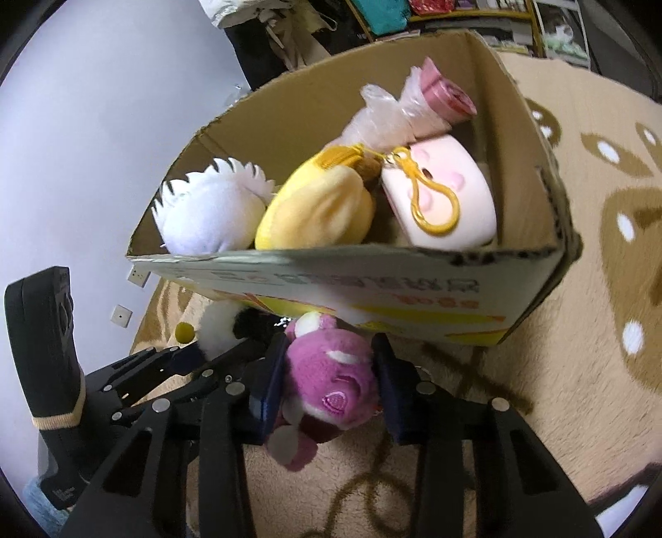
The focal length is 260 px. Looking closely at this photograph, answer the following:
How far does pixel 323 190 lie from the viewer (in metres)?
0.088

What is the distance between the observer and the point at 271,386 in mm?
77

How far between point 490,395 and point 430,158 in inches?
5.05

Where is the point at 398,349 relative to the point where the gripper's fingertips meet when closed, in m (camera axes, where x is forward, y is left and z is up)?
(0.014, -0.039, -0.008)

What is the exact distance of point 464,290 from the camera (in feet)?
0.174

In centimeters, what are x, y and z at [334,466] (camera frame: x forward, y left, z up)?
(12.4, -0.3, -11.7)

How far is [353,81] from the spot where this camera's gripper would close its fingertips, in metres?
0.162

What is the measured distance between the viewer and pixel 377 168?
127mm

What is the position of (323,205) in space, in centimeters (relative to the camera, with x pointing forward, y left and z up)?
(8.9, 0.2, 2.5)

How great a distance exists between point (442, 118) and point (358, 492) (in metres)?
0.213

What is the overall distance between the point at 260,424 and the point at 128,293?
3.795 ft

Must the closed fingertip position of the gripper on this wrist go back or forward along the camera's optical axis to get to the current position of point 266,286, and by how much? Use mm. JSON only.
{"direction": "back", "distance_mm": 36}

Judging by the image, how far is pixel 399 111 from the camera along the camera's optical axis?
108 mm

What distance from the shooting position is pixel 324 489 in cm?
11.8

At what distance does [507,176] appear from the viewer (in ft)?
0.291

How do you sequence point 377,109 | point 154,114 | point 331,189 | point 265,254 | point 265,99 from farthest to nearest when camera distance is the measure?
point 154,114 → point 265,99 → point 377,109 → point 331,189 → point 265,254

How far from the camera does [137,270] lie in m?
0.864

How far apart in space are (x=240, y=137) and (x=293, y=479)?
279 millimetres

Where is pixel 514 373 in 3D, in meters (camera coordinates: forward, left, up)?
(0.101, -0.098, -0.052)

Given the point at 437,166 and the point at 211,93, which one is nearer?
the point at 437,166

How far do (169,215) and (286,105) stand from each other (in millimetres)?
118

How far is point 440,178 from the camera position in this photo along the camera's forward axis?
0.366 feet

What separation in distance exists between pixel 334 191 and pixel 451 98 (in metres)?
0.080

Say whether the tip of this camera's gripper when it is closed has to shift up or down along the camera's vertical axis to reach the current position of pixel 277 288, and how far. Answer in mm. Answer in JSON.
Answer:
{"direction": "up", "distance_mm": 32}

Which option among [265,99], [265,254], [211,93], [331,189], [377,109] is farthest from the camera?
[211,93]

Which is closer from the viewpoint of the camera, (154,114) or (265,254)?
(265,254)

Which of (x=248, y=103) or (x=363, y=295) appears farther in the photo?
(x=248, y=103)
